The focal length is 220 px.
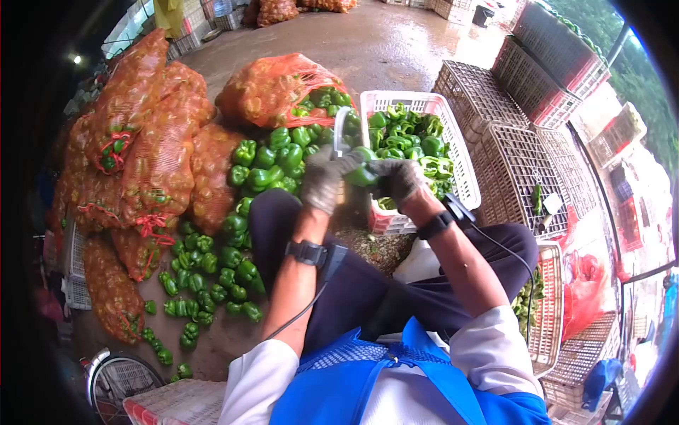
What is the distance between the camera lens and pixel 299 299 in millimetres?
323

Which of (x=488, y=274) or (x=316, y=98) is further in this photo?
(x=316, y=98)

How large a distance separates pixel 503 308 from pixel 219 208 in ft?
3.046

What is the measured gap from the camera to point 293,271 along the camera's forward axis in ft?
1.066

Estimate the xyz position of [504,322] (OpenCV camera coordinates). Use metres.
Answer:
(0.212, 0.150, 0.238)

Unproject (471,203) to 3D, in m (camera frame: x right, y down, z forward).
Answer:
(0.368, -0.052, 0.641)

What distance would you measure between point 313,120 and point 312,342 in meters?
0.752

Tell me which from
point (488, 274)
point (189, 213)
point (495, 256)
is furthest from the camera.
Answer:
point (189, 213)

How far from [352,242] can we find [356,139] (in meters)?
0.424

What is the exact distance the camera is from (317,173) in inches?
12.54

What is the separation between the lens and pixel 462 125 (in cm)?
88.7

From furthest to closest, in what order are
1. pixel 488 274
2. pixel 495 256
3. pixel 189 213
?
pixel 189 213
pixel 495 256
pixel 488 274

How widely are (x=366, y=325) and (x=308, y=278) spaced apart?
14.0cm

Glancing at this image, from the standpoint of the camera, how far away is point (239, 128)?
2.804 ft

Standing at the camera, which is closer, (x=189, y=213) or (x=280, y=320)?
(x=280, y=320)

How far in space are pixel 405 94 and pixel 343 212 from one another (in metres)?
0.540

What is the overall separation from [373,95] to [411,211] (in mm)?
593

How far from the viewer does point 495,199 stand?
2.510 ft

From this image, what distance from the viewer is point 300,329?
33.4 centimetres

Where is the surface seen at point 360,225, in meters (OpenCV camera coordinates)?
(0.009, 0.025, 0.876)

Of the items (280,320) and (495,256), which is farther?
(495,256)

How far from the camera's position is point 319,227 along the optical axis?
0.340 m

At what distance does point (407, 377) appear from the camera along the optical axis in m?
0.193
